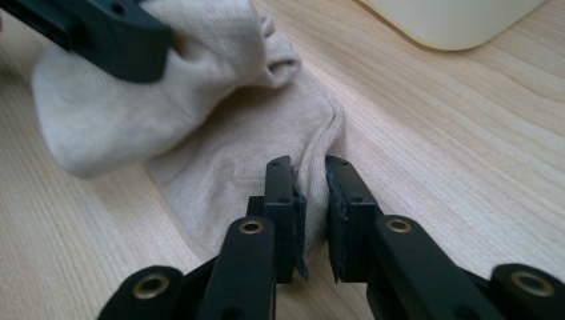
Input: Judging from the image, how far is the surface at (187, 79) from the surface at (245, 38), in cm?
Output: Around 2.0 cm
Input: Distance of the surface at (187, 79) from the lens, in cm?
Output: Around 8.2 cm
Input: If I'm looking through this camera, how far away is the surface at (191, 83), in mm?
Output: Around 82 mm
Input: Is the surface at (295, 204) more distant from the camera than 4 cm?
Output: Yes
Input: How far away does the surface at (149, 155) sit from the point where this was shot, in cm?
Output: Around 9.5 cm
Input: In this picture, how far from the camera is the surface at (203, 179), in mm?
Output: Around 104 mm
